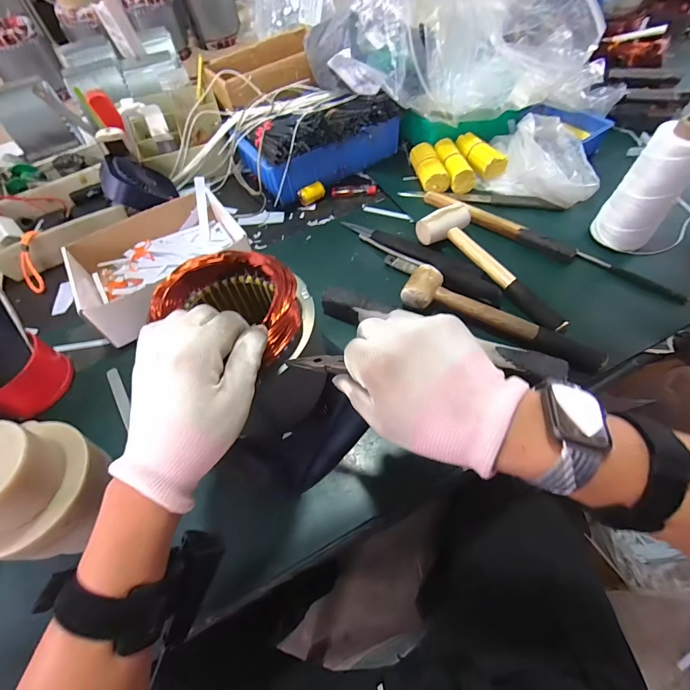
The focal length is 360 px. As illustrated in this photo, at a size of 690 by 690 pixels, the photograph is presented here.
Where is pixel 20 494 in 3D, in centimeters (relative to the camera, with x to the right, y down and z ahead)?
(-26.0, 12.0, 28.5)

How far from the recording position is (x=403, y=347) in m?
0.223

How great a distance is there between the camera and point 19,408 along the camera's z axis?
0.455m

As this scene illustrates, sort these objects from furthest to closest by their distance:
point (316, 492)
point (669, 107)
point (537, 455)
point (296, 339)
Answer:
point (669, 107) > point (316, 492) > point (296, 339) > point (537, 455)

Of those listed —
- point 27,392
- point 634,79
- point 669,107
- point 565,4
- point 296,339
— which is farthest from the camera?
point 634,79

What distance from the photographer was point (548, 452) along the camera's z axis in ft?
0.685

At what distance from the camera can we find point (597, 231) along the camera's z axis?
557 mm

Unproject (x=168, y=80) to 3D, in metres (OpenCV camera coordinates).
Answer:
(-0.331, -0.497, 0.668)

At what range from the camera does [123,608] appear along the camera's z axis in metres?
0.212

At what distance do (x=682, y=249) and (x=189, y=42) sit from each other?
1.497 m

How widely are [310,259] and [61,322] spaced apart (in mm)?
421

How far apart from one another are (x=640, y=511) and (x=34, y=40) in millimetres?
1568

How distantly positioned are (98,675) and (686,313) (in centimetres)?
69.8

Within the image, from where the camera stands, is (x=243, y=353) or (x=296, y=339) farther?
(x=296, y=339)

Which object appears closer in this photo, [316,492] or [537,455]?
[537,455]

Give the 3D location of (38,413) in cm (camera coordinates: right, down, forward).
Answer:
(-41.1, 9.2, 47.8)

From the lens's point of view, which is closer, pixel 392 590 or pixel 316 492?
pixel 316 492

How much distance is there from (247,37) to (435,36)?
0.861 m

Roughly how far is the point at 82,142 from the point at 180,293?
0.750 meters

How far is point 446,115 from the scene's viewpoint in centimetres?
62.6

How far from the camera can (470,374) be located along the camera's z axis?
223 millimetres

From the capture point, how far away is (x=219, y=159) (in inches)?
30.14

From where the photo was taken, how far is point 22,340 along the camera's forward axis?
0.463 metres
